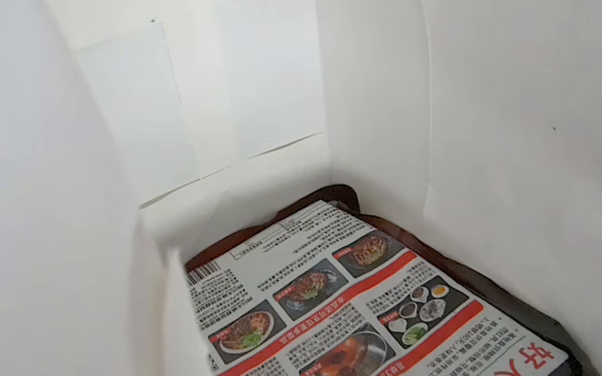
### Which is the more faraway one, the surface at x=501, y=170 or the surface at x=287, y=157? Answer in a sentence.
Comparing the surface at x=501, y=170 with the surface at x=287, y=157, the object at greater depth is the surface at x=287, y=157.

### What's the distance from my viewpoint to the surface at x=464, y=64? Measure in centimeters. Answer in a sentence.
The depth of the surface at x=464, y=64 is 21.9 cm.

### Which would the camera see as farther away: the surface at x=277, y=274 or the surface at x=486, y=190? Answer in a sentence.
Between the surface at x=277, y=274 and the surface at x=486, y=190, the greater distance from the camera belongs to the surface at x=277, y=274.

### Along the viewing direction, how far away is the surface at x=568, y=334? Measure in centimeters. Answer in a sentence.
The depth of the surface at x=568, y=334 is 23.7 cm.

### the depth at the surface at x=220, y=39? Measure in centimeters. Answer in a sentence.
The surface at x=220, y=39 sits 25.9 cm from the camera.

### What's the as-the-crow-flies distance from the surface at x=501, y=170 to the surface at x=568, y=334? Measure in centimeters. Answer in a sentence.
A string stretched from the surface at x=501, y=170 to the surface at x=568, y=334 would measure 7.1 cm.

